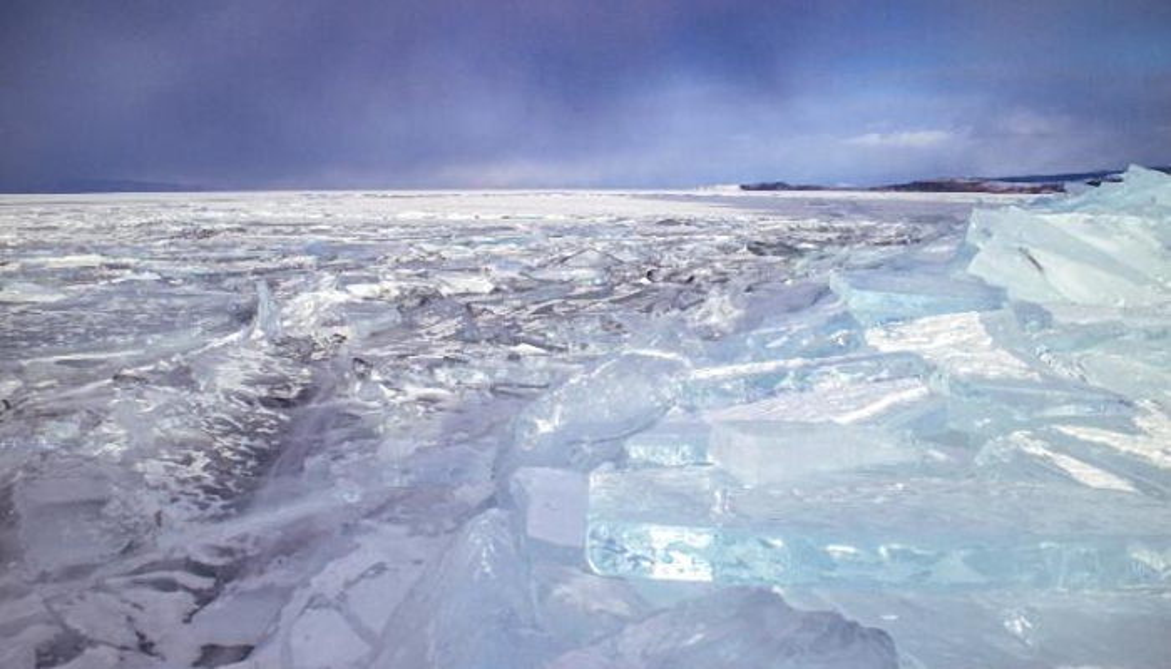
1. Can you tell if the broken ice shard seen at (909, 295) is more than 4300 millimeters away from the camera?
No
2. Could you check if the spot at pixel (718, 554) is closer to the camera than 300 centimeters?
Yes
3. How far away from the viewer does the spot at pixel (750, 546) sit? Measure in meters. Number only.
1.52
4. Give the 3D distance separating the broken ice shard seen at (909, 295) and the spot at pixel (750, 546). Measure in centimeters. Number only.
178
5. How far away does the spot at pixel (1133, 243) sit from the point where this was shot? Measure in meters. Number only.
3.31
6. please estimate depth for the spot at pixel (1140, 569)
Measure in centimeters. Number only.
147
